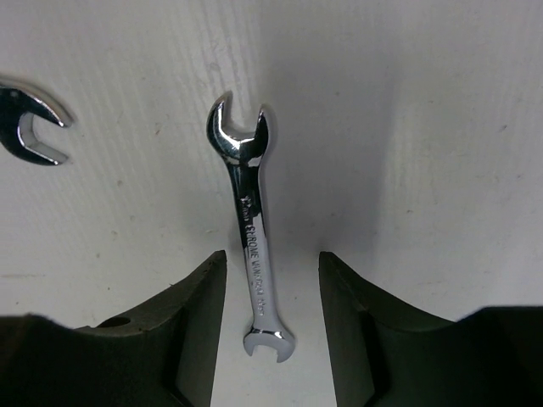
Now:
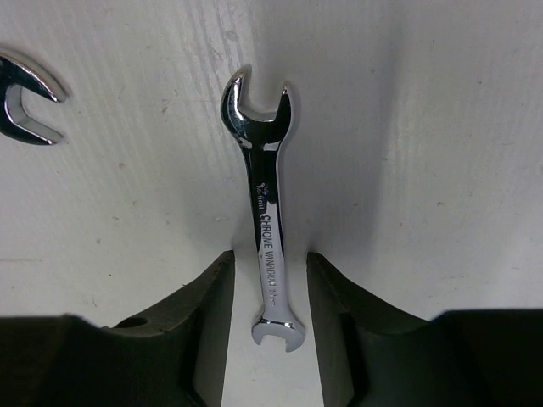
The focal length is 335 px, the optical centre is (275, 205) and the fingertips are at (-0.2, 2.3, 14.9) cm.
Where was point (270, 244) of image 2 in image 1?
[256, 254]
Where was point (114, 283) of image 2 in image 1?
[112, 296]
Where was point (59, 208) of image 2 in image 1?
[63, 224]
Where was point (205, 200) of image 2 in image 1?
[196, 213]
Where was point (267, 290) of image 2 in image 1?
[256, 299]
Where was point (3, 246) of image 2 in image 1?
[10, 262]
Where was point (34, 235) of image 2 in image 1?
[38, 250]
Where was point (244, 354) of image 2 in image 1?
[237, 365]
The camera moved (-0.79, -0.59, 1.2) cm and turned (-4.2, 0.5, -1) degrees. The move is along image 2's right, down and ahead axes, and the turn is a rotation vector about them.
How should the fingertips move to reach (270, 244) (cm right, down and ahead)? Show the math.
Match in image 1: (256, 254)
Lens distortion: small
Corrected for the turn = (256, 254) rotated by (4.2, -0.5, 1) degrees = (253, 229)
Disparity in x = 253 - 270 = -17 px
Pixels from centre = 253 - 275 = -22 px
Depth = (focal length * move right - pixels from centre * move ahead) / disparity = (335 * (-0.79) - (-22) * 1.2) / (-17) = (-264.65 - (-26.4)) / (-17) = -238.25 / (-17) = 14.0 cm
Right of the camera = (x - centre x) * depth / focal length = (270 - 275) * 14.0 / 335 = -0.2 cm
Down from the camera = (y - centre y) * depth / focal length = (244 - 205) * 14.0 / 335 = 1.6 cm
From the fingertips = (right, down, depth) - fingertips = (-0.2, 1.6, 14.0) - (-0.2, 2.3, 14.9) = (0.0, -0.7, -0.9) cm
If I closed now, would that point be between the fingertips? maybe
